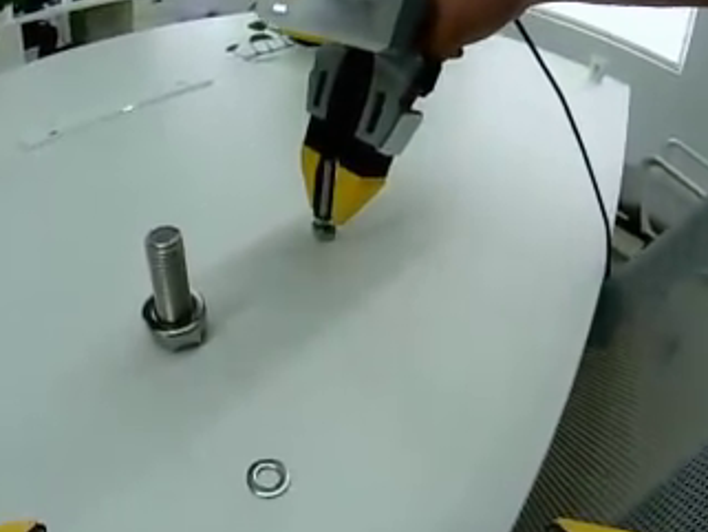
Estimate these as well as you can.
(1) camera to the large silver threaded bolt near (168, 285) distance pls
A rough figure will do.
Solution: Around 9 inches.
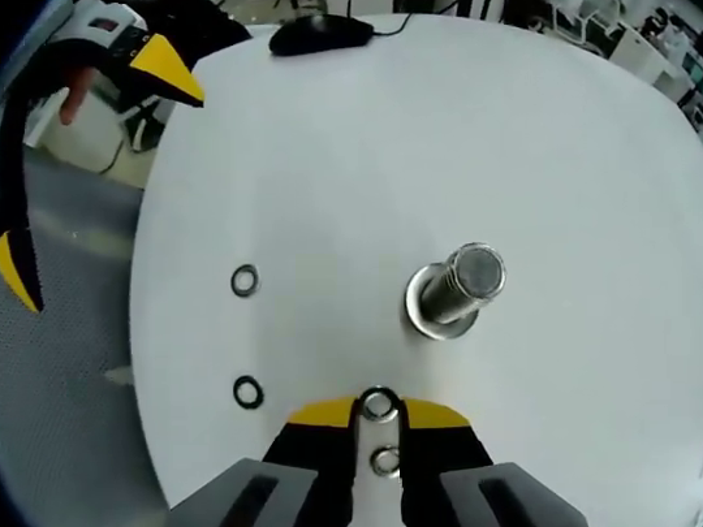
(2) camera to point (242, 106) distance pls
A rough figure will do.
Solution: Around 8 inches.
